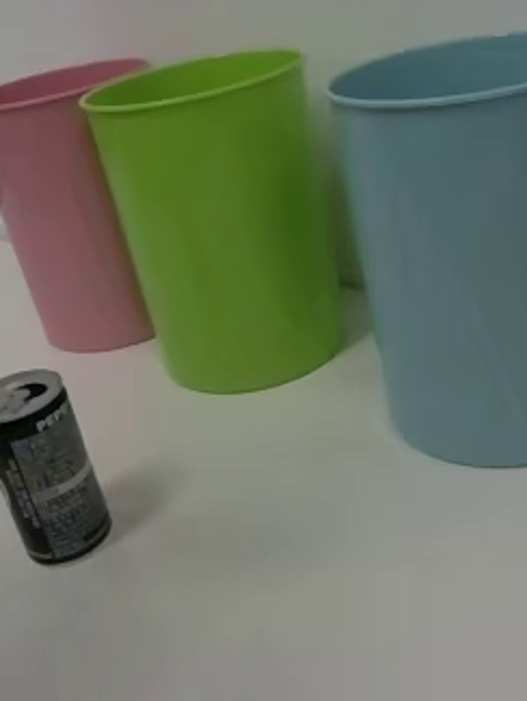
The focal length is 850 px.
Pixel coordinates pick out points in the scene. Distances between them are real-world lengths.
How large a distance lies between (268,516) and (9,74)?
0.64m

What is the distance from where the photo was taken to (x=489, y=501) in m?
0.47

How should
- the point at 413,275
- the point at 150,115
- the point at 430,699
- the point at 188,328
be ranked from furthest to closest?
the point at 188,328 > the point at 150,115 > the point at 413,275 > the point at 430,699

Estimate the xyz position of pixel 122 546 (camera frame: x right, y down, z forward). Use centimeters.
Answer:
(-8.2, 11.4, 50.6)

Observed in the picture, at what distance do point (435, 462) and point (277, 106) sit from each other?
25.2cm

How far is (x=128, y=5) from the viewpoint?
29.83 inches

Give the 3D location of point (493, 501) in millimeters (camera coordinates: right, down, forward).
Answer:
(128, 84, 474)

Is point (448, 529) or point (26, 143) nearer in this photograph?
point (448, 529)

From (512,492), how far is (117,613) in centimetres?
22.5

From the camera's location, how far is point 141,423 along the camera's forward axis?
2.054 ft

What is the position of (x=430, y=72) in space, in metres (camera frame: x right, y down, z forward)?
(0.107, -0.178, 0.531)

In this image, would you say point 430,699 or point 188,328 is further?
point 188,328

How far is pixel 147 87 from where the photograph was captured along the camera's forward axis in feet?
2.15

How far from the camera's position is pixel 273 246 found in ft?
1.94

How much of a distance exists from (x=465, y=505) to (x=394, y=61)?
0.902 ft

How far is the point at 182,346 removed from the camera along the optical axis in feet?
2.09

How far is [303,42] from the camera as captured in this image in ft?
2.18

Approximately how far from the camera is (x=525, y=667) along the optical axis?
0.38 meters

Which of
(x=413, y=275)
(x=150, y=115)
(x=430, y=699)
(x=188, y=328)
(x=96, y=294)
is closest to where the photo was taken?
(x=430, y=699)

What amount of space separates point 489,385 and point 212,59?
35.3cm

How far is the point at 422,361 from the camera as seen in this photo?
1.609ft

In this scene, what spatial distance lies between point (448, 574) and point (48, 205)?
1.423 ft
